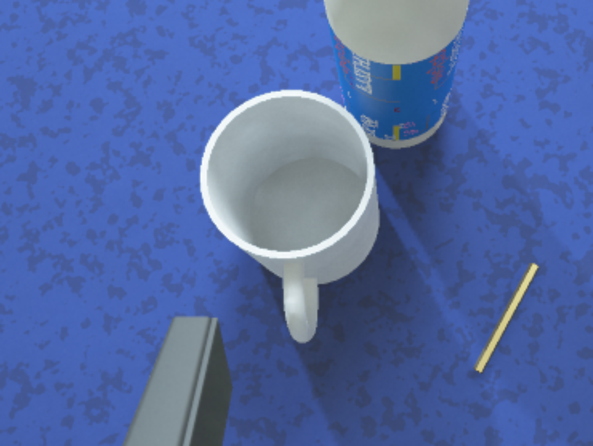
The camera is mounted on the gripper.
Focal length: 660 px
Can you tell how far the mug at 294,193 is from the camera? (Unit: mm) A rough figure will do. around 420 millimetres
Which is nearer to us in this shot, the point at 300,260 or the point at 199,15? the point at 300,260
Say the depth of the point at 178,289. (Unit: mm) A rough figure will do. around 422 millimetres
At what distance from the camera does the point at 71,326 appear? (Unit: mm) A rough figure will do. around 427 millimetres
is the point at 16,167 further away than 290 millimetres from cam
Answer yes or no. yes
